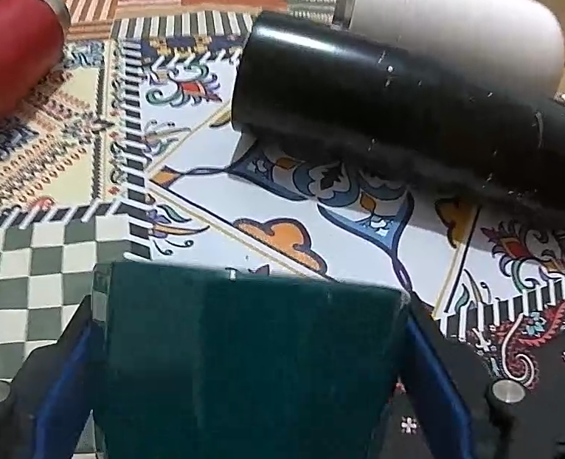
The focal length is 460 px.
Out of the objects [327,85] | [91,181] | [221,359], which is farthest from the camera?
[91,181]

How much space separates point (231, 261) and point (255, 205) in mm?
33

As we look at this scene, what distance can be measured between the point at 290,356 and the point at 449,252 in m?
0.130

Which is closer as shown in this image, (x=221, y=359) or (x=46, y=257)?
(x=221, y=359)

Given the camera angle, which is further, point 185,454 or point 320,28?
point 320,28

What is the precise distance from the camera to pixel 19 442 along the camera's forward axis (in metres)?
0.063

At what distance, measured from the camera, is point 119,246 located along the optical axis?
0.181m

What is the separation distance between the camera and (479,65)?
0.695 feet

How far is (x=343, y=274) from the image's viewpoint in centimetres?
18.6

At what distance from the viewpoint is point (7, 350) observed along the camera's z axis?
14.5 cm

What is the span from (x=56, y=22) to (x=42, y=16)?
0.011m

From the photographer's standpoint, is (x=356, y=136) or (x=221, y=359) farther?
(x=356, y=136)

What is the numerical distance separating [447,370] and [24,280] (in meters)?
0.159

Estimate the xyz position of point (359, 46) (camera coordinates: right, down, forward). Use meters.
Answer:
(0.034, -0.078, 0.183)

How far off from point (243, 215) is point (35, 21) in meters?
0.161

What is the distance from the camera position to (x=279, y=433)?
9.4 centimetres

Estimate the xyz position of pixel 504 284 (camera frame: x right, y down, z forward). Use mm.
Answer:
(104, 28, 195)

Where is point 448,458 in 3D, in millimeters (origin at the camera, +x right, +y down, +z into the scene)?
(32, 45, 76)

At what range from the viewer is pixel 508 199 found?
19.6cm

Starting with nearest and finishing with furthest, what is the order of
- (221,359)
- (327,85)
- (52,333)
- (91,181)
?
(221,359) < (52,333) < (327,85) < (91,181)

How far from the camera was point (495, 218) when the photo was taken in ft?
0.721

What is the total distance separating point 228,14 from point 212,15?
2.6 cm

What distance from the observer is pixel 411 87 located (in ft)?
0.585
